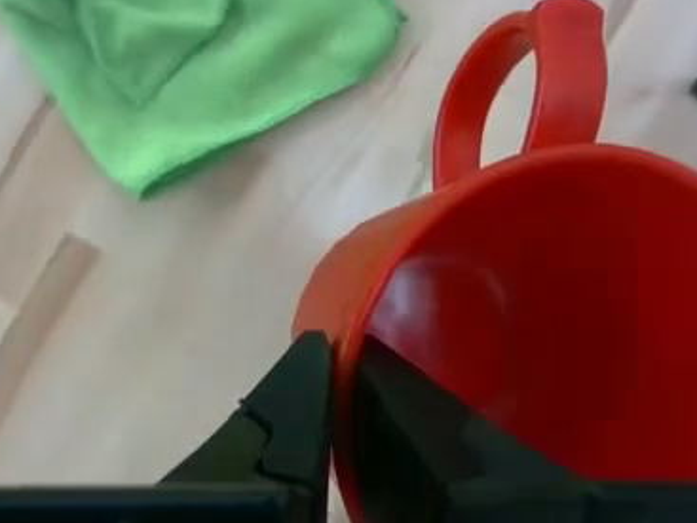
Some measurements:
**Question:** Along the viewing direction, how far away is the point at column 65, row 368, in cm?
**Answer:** Roughly 34.4 cm

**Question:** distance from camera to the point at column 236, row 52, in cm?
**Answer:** Roughly 34.3 cm

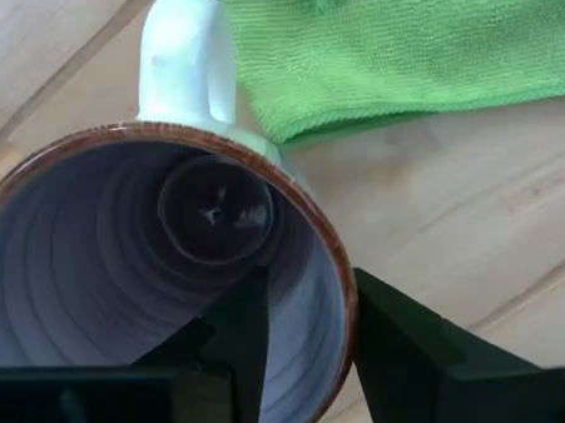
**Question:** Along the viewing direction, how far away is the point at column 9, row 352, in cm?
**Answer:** Roughly 8.9 cm

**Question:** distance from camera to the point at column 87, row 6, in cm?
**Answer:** Roughly 16.3 cm

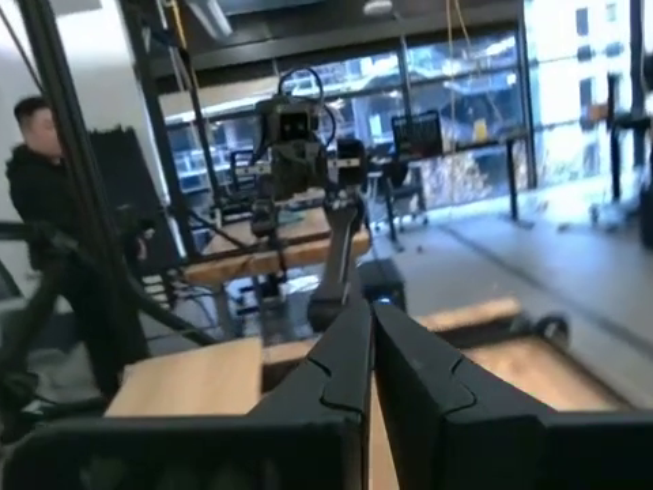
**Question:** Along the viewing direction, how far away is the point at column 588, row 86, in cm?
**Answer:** Roughly 464.1 cm

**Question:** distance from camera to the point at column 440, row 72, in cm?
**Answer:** Roughly 472.5 cm

